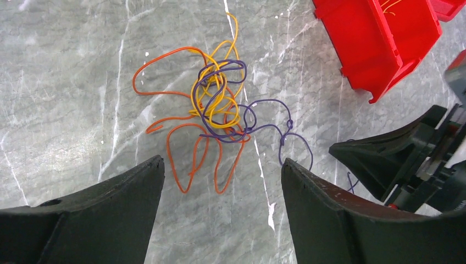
1. How far left or right of the fingertips is the red bin at pixel [384, 41]? Round it.
7 inches right.
2. 4 inches forward along the gripper axis — would that still leave it short of the red bin at pixel [384, 41]? (Y/N)
Y.
